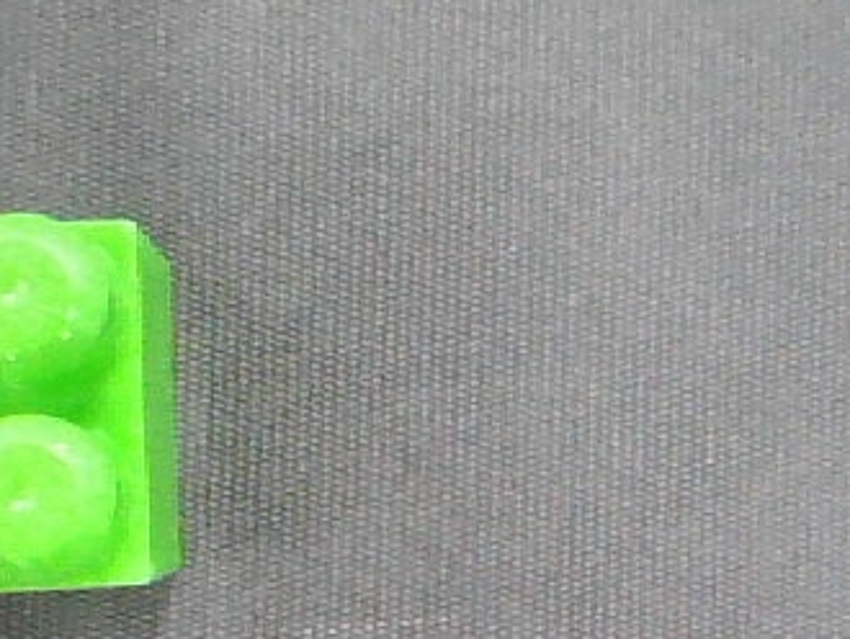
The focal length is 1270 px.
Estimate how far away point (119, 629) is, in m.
0.249
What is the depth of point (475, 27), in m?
0.252
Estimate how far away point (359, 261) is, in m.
0.252
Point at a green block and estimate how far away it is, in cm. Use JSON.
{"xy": [55, 307], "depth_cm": 20.0}
